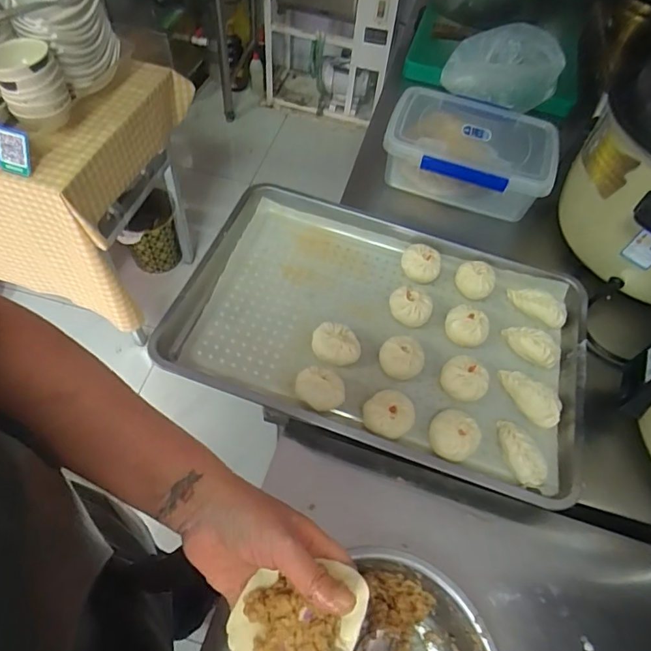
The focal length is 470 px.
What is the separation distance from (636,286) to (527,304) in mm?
185

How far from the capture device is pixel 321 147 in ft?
7.20

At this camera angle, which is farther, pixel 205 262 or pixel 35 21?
pixel 35 21

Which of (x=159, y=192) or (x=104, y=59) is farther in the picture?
(x=159, y=192)

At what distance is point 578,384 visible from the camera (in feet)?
2.21

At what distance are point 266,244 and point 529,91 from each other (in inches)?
26.72

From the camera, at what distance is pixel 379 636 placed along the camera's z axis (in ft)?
1.68

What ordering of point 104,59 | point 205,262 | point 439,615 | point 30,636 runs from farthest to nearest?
point 104,59 > point 205,262 > point 439,615 > point 30,636

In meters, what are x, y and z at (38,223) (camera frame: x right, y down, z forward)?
(-0.650, -0.232, 1.066)

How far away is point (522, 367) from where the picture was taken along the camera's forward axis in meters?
0.72

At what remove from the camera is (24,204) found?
1024mm

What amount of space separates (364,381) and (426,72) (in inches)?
32.00

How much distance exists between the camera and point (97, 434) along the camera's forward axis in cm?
33.8

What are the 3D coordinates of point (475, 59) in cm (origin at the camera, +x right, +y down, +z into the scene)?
(32.6, -57.9, 103.1)

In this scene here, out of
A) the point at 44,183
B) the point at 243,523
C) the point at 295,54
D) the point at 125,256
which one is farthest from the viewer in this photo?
the point at 295,54

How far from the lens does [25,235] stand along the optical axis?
1119mm

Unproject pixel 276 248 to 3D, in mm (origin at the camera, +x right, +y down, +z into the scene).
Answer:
(-84, -131, 800)

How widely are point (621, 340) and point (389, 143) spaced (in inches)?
20.88

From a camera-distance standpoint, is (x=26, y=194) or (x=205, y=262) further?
(x=26, y=194)

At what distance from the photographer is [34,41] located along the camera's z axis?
3.221 feet

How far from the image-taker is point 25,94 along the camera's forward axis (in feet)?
3.12

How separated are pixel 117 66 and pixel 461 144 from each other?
0.81 metres

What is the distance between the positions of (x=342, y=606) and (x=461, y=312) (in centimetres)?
50.0
